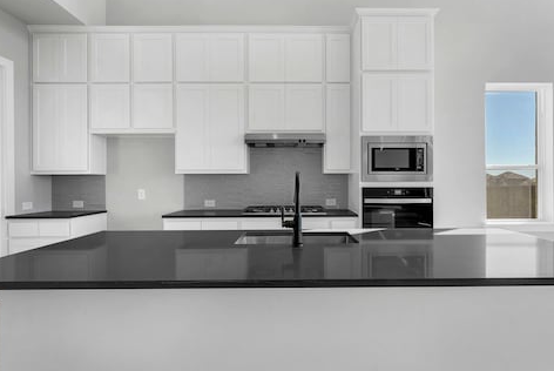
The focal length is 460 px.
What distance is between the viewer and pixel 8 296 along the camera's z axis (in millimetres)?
1833

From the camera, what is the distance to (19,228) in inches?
172

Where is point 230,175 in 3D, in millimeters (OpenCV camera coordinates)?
(-514, -113, 5146)

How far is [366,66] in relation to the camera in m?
4.26

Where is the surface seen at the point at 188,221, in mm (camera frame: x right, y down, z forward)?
(-848, 343, 4448)

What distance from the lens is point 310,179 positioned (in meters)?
5.11

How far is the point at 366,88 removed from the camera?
4.29 m

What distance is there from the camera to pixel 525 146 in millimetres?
5184

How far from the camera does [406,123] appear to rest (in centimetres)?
430

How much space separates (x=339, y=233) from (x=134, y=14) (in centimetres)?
380

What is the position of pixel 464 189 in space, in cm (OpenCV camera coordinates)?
(210, 5, 506)

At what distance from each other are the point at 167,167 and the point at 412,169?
2.66 metres

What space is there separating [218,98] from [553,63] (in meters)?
3.73

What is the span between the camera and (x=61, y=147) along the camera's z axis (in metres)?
4.77

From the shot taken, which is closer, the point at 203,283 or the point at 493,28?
the point at 203,283

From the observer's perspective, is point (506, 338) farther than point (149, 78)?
No

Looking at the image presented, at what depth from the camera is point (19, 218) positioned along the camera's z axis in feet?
14.3

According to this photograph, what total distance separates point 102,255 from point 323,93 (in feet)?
10.5

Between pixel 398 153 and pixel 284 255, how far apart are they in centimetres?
270

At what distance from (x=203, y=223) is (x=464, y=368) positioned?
302 centimetres

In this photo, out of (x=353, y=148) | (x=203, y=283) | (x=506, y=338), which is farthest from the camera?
(x=353, y=148)

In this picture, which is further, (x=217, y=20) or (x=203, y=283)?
(x=217, y=20)

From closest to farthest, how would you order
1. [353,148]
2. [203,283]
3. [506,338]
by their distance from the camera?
[203,283], [506,338], [353,148]
